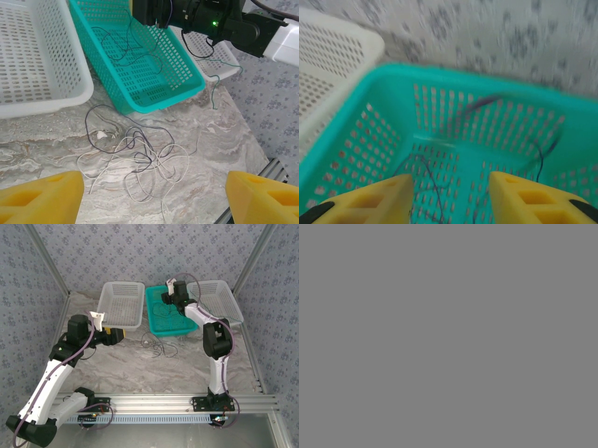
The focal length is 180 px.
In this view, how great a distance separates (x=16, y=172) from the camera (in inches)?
11.32

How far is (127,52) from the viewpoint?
541 mm

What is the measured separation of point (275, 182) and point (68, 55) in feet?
1.166

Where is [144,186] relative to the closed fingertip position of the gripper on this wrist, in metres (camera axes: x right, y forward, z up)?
(-0.017, 0.296, -0.123)

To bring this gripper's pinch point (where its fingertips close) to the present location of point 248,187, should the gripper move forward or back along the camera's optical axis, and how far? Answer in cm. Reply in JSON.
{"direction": "back", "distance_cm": 2.0}

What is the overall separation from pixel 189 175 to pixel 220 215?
0.127m

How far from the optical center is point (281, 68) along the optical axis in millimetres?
662

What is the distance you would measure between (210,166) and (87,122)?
13.89 inches

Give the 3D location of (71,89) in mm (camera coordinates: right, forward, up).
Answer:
(-147, 333, 43)

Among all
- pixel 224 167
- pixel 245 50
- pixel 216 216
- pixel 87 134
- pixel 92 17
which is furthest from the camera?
pixel 224 167

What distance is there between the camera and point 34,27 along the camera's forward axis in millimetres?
410

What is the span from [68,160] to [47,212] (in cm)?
29.7

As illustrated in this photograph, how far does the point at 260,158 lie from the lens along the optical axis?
66.5cm

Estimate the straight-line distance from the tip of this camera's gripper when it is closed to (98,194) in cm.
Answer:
28.7

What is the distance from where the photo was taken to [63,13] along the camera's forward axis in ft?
1.134

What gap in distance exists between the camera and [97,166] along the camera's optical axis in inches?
14.06

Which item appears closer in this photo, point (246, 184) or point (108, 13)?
point (246, 184)

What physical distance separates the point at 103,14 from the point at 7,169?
0.442m

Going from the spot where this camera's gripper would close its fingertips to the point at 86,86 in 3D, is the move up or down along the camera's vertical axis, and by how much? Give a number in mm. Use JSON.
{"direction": "up", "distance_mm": 77}

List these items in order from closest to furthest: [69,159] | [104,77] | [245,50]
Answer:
[245,50], [69,159], [104,77]

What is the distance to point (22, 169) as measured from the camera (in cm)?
29.4

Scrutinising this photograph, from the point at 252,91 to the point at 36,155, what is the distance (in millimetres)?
772

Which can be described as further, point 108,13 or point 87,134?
point 108,13

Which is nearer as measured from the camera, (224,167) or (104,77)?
(104,77)

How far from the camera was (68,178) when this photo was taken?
8.1 cm

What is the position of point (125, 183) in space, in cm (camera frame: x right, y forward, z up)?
(-5.3, 37.1, -14.5)

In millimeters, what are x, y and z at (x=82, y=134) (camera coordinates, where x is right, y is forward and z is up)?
(-140, 369, -46)
